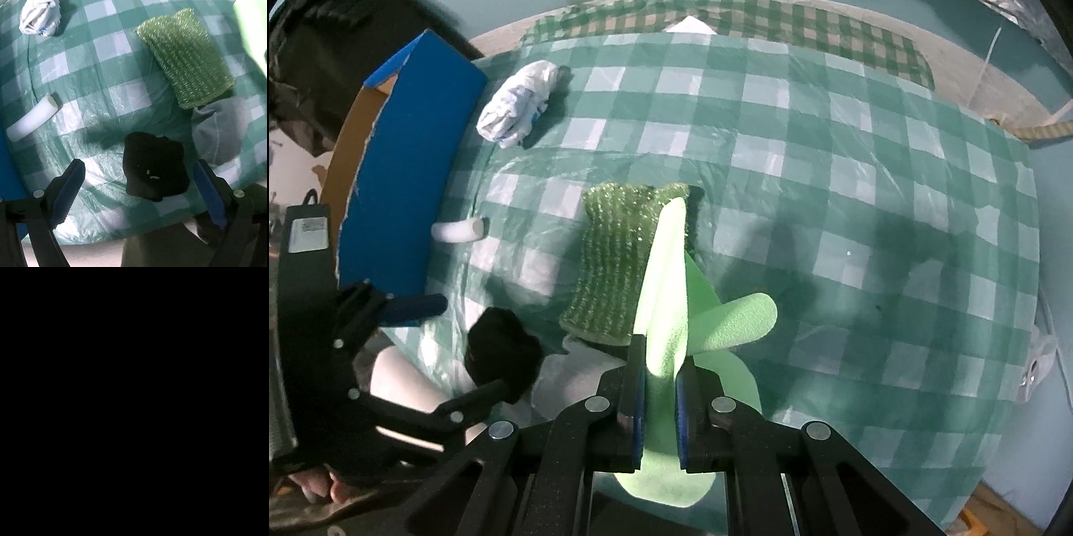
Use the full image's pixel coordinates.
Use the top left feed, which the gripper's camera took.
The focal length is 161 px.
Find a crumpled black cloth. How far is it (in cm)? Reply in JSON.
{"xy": [154, 167], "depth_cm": 10.6}
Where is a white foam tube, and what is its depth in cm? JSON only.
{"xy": [33, 118], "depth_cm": 13.8}
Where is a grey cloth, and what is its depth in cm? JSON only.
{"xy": [217, 131], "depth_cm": 11.5}
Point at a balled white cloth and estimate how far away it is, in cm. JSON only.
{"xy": [40, 9], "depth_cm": 10.9}
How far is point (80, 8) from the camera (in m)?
0.158
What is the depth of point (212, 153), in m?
0.117
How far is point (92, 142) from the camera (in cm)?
15.2
